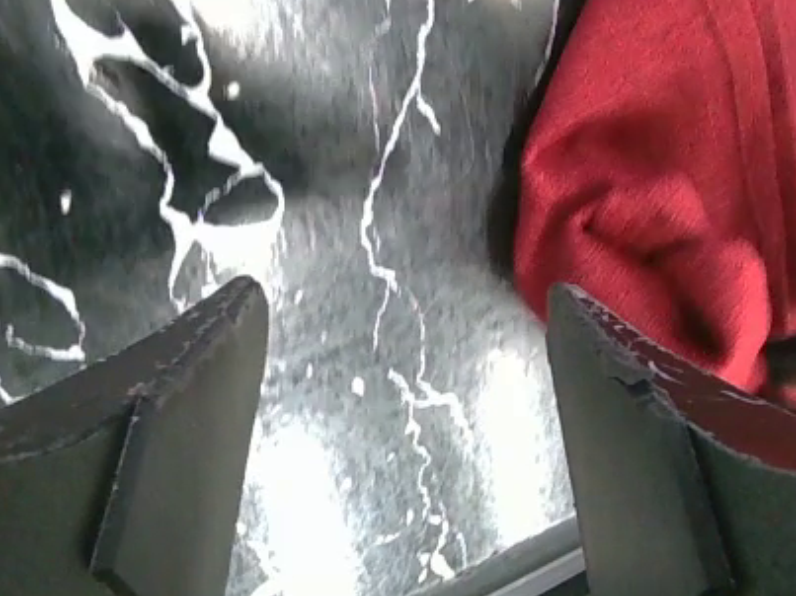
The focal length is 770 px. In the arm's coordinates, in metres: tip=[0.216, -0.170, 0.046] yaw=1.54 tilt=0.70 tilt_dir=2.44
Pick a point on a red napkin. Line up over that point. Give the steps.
Red napkin: at (789, 137)
Where the gripper would land: (338, 236)
Gap right in the picture: about 0.138 m
Gap up in the picture: about 0.012 m
Picture right, in the arm's axes = (cos(yaw), sin(yaw)) = (cos(1.54), sin(1.54)) = (0.031, 1.000)
Picture up, in the arm's axes = (-sin(yaw), cos(yaw)) = (-1.000, 0.031)
Move = gap right * picture right + gap up * picture up = 0.138 * (0.031, 1.000) + 0.012 * (-1.000, 0.031) = (-0.008, 0.138) m
Target = tip + move = (0.216, -0.170) + (-0.008, 0.138) = (0.208, -0.032) m
Length of the move = sqrt((-0.008)^2 + 0.138^2) = 0.138 m
Already lined up (within 0.02 m)? 0.138 >= 0.02, so no
